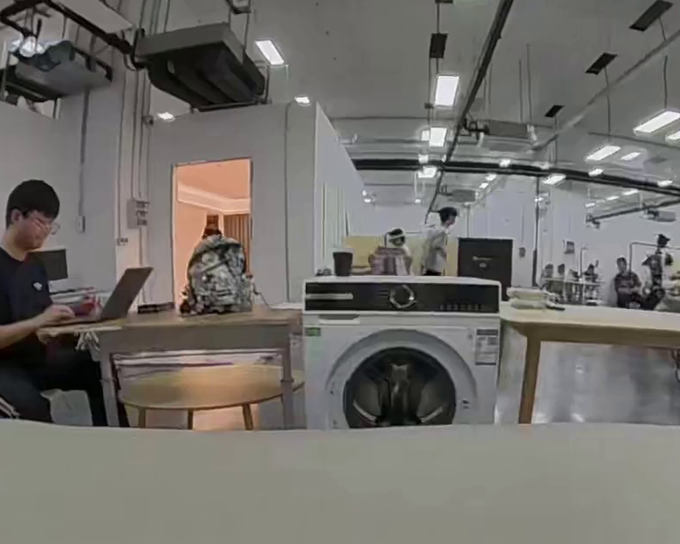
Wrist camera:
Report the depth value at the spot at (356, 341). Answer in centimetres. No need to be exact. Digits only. 144
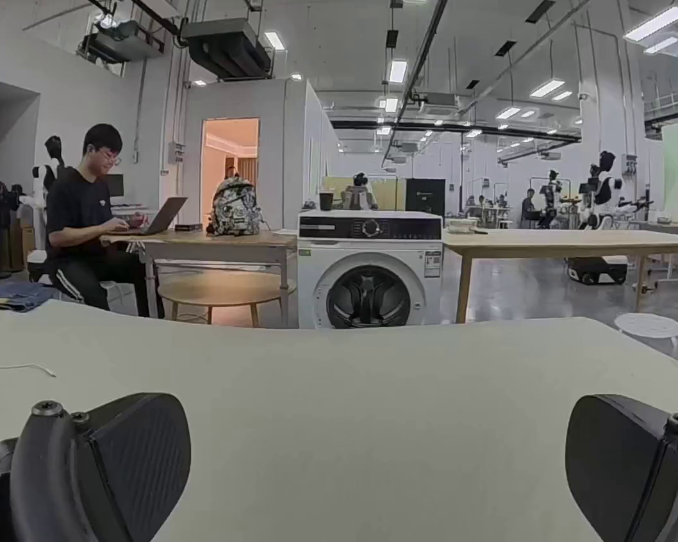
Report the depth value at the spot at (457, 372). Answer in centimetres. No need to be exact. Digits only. 69
